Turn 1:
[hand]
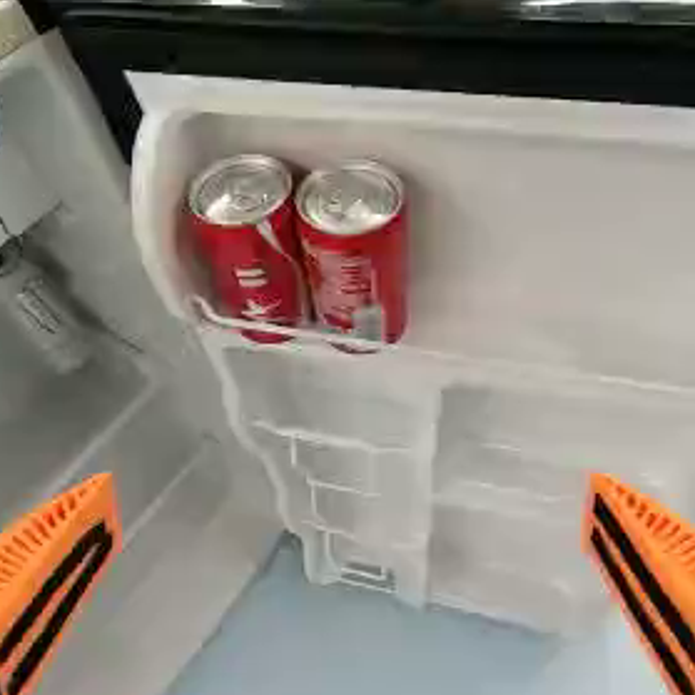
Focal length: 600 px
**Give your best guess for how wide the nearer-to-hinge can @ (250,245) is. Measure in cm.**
5.3 centimeters

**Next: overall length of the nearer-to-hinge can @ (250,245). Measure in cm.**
9.1 centimeters

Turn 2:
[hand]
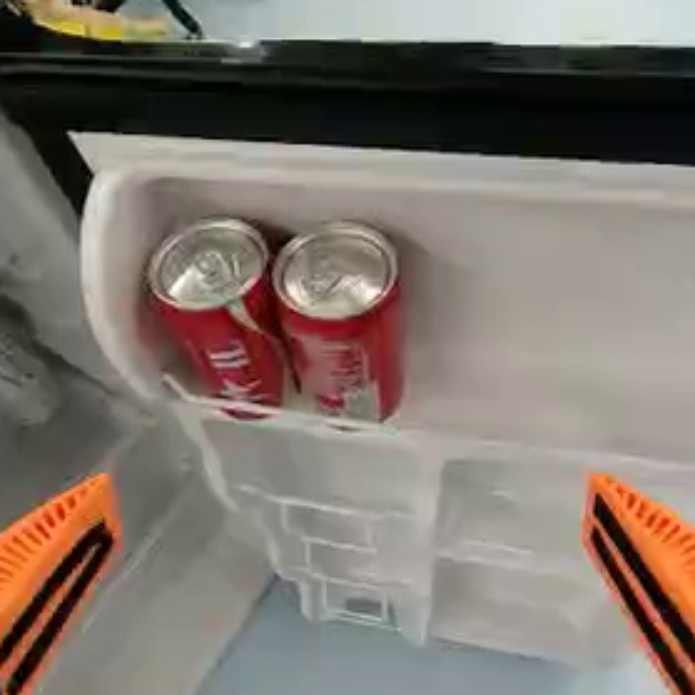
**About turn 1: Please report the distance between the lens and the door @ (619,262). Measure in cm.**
31.4 centimeters

